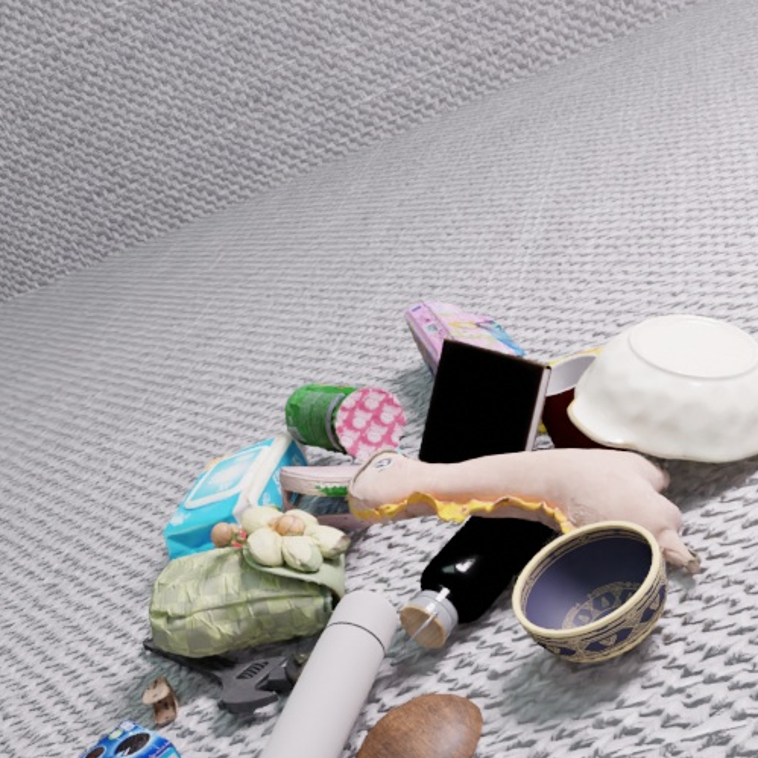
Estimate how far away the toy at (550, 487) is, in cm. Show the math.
Edges: (346, 498), (696, 556)
True size parallel to the image plane ≈ 27.8 cm
Size in the image = √((696 - 346)² + (556 - 498)²) = 355 px
Focal length ≈ 1390 px
Distance = focal length × true size / size in the image = 1390 × 27.8 / 355 = 108.9 cm
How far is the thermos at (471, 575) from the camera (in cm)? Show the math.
Edges: (529, 520), (419, 648)
True size parallel to the image plane ≈ 13.9 cm
Size in the image = √((529 - 419)² + (648 - 520)²) = 169 px
Distance = focal length × true size / size in the image = 1390 × 13.9 / 169 = 114.3 cm
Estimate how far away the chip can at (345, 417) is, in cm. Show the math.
Edges: (285, 417), (405, 424)
True size parallel to the image plane ≈ 12.4 cm
Size in the image = √((405 - 285)² + (424 - 417)²) = 120 px
Distance = focal length × true size / size in the image = 1390 × 12.4 / 120 = 143.6 cm
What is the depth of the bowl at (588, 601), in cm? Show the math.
Edges: (512, 593), (666, 593)
True size parallel to the image plane ≈ 11.1 cm
Size in the image = 666 - 512 = 154 px
Distance = focal length × true size / size in the image = 1390 × 11.1 / 154 = 100.2 cm
